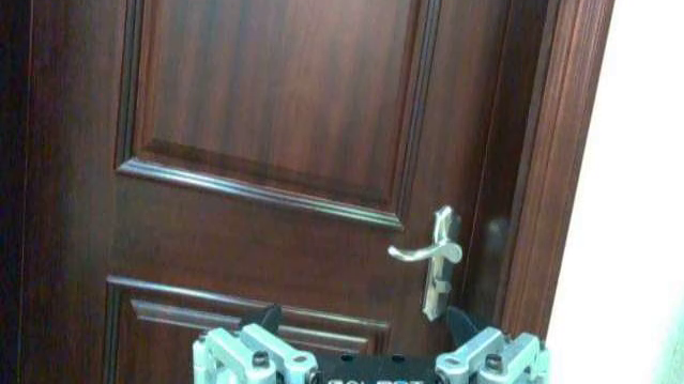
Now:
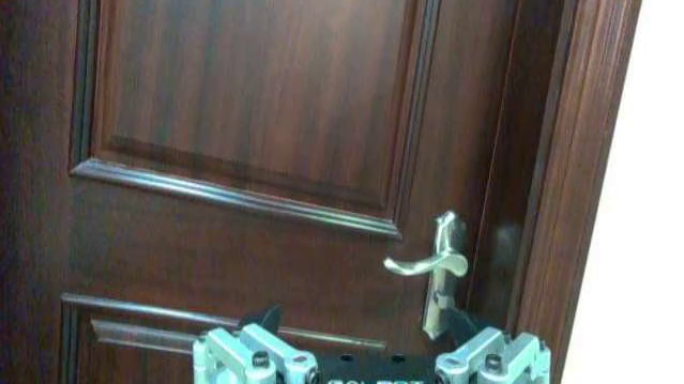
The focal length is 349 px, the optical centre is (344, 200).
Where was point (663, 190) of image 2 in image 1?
[632, 186]
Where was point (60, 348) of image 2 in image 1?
[104, 324]
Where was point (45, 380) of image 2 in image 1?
[92, 352]
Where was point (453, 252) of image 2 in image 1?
[449, 242]
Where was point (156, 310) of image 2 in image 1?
[188, 292]
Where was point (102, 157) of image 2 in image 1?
[142, 157]
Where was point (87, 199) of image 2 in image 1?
[129, 194]
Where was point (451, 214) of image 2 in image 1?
[447, 208]
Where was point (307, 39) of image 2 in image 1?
[321, 53]
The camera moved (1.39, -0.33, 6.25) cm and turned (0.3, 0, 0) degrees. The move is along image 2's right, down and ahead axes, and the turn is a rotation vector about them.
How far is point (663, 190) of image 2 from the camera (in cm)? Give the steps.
In image 1: (632, 186)
Lens distortion: small
Corrected for the turn = (632, 186) rotated by (-0.3, 0, 0) degrees = (632, 188)
Parallax in x = 632 - 663 = -31 px
Pixels from centre = 632 - 344 = 288 px
Depth = (focal length × move right - pixels from centre × move ahead) / parallax = (349 × 1.39 - 288 × 6.25) / (-31) = (485.11 - 1800) / (-31) = -1314.89 / (-31) = 42.4 cm
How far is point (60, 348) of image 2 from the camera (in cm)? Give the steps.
In image 1: (104, 324)
Lens distortion: small, but non-square pixels can throw off triangulation
Estimated depth ≈ 45.7 cm
